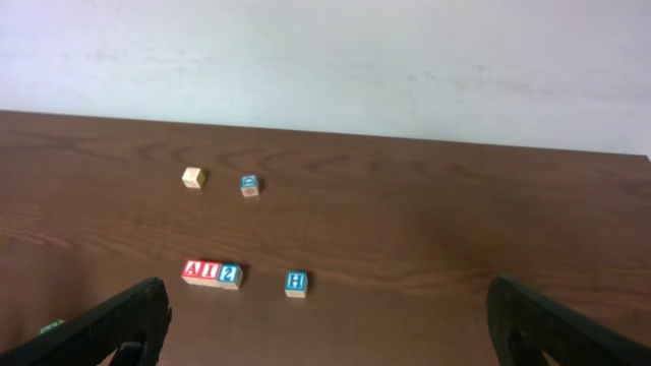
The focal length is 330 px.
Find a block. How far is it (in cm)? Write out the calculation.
Location: (297, 276)
Endpoints: (296, 270), (296, 297)
Apparent span = 297 - 270 = 27 px
Physical span ≈ 4.0 cm
Depth = focal length × physical span / apparent span = 330 × 4.0 / 27 = 48.9 cm
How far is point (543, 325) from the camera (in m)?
0.069
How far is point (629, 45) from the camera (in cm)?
54.1
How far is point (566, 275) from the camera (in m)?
0.526
